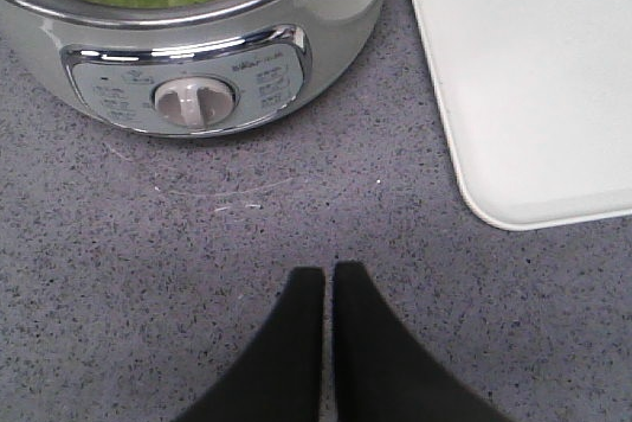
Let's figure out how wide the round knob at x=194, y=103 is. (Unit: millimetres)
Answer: Approximately 26 mm
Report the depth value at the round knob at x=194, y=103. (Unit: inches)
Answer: Approximately 11.0 in
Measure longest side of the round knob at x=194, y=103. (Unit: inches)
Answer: Approximately 1.5 in
